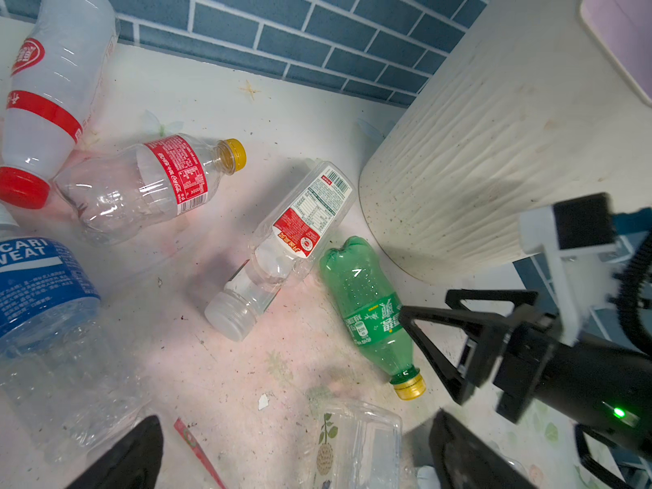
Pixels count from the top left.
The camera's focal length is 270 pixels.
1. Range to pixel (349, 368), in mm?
290 millimeters.
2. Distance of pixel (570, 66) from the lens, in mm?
219 millimeters.
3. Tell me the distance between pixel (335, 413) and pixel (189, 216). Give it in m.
0.222 meters.
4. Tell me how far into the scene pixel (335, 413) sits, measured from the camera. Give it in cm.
23.0 centimeters.
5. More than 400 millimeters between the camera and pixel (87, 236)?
No.
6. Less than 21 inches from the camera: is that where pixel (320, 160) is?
Yes.
